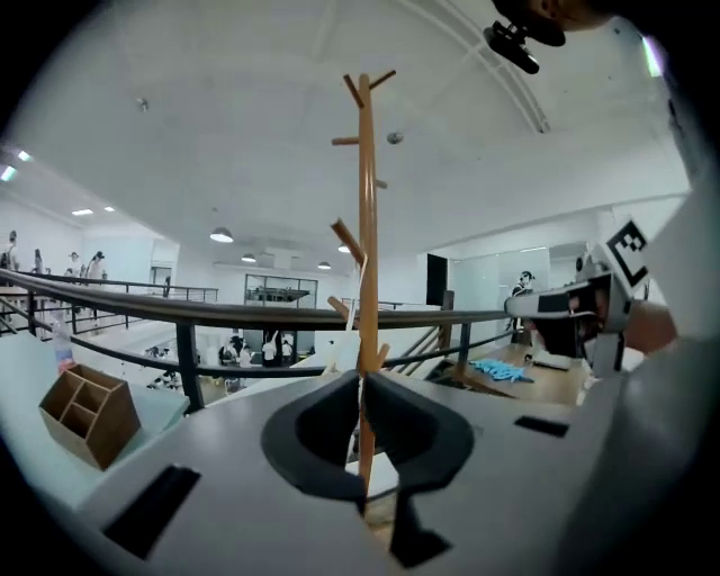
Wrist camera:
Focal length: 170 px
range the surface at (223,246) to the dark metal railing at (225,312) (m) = 6.54
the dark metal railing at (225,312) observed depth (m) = 0.49
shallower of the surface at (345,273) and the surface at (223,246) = surface at (223,246)
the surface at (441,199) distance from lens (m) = 2.97
